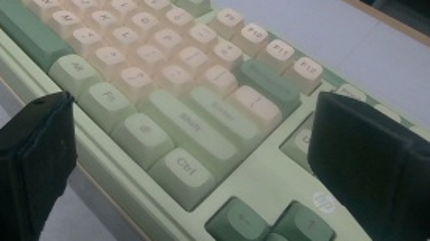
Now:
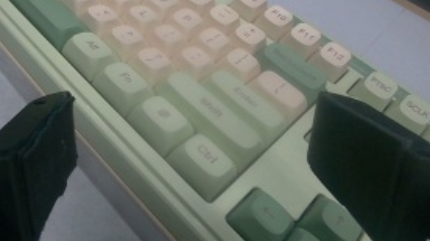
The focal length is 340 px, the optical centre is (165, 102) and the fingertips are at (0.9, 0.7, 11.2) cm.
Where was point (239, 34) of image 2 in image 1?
[217, 52]
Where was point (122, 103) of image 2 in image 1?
[105, 120]
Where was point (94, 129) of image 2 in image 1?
[80, 145]
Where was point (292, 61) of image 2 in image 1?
[267, 76]
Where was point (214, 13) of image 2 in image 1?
[193, 32]
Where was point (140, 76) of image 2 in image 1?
[123, 95]
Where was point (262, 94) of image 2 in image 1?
[239, 108]
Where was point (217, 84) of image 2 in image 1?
[196, 100]
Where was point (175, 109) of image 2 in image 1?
[156, 125]
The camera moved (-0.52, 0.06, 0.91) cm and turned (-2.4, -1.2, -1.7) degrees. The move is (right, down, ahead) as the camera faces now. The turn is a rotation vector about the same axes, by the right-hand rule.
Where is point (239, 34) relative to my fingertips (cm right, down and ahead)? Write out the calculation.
Match in image 1: (217, 52)
Lens distortion: small
Without the rotation = (217, 52) rotated by (2.4, 1.2, 1.7) degrees = (226, 39)
Parallax in x = 226 - 239 = -13 px
Pixels from centre = 226 - 165 = 61 px
Depth = (focal length * move right - pixels from centre * move ahead) / parallax = (340 * (-0.52) - 61 * 0.91) / (-13) = (-176.8 - 55.51) / (-13) = -232.31 / (-13) = 17.9 cm
Right of the camera = (x - centre x) * depth / focal length = (239 - 165) * 17.9 / 340 = 3.9 cm
Down from the camera = (y - centre y) * depth / focal length = (34 - 102) * 17.9 / 340 = -3.6 cm
Offset = (right, down, depth) - fingertips = (3.9, -3.6, 17.9) - (0.9, 0.7, 11.2) = (3.0, -4.3, 6.7) cm
Between the fingers? no
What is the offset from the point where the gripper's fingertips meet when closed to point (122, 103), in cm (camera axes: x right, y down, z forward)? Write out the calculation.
Match in image 1: (105, 120)
Lens distortion: small
Without the rotation = (105, 120) rotated by (2.4, 1.2, 1.7) degrees = (112, 104)
Parallax in x = 112 - 122 = -10 px
Pixels from centre = 112 - 165 = -53 px
Depth = (focal length * move right - pixels from centre * move ahead) / parallax = (340 * (-0.52) - (-53) * 0.91) / (-10) = (-176.8 - (-48.23)) / (-10) = -128.57 / (-10) = 12.9 cm
Right of the camera = (x - centre x) * depth / focal length = (122 - 165) * 12.9 / 340 = -1.6 cm
Down from the camera = (y - centre y) * depth / focal length = (103 - 102) * 12.9 / 340 = 0.0 cm
Offset = (right, down, depth) - fingertips = (-1.6, 0.0, 12.9) - (0.9, 0.7, 11.2) = (-2.5, -0.7, 1.7) cm
Between the fingers? no
